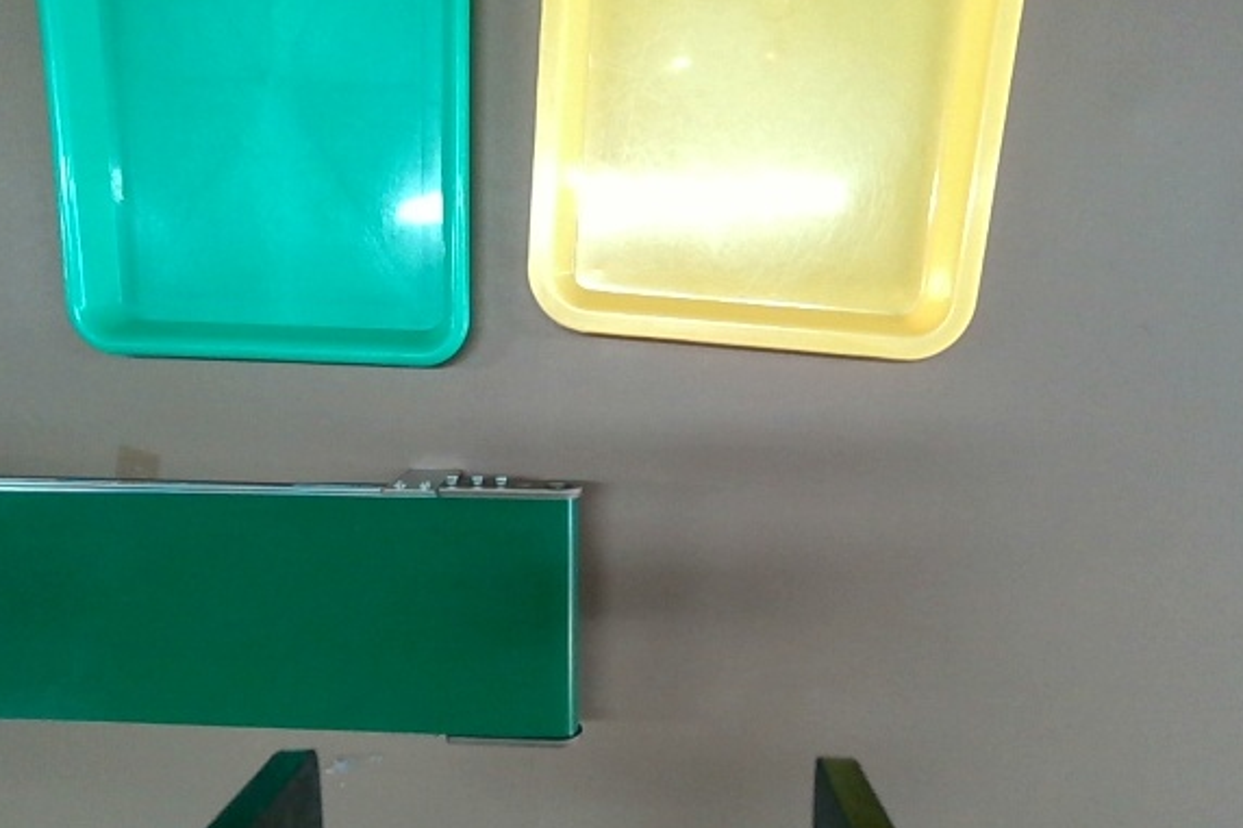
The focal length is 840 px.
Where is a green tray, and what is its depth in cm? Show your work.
Pixel: (257, 103)
Opposite edges: (57, 155), (468, 155)
Apparent span = 468 − 57 = 411 px
Actual span ≈ 25.1 cm
Depth = focal length × actual span / apparent span = 840 × 25.1 / 411 = 51.3 cm
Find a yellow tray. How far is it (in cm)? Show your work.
Pixel: (768, 142)
Opposite edges: (536, 128), (998, 154)
Apparent span = √((998 − 536)² + (154 − 128)²) = 463 px
Actual span ≈ 26.5 cm
Depth = focal length × actual span / apparent span = 840 × 26.5 / 463 = 48.1 cm
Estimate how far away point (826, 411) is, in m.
0.535
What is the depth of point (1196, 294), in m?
0.510
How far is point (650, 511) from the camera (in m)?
0.554
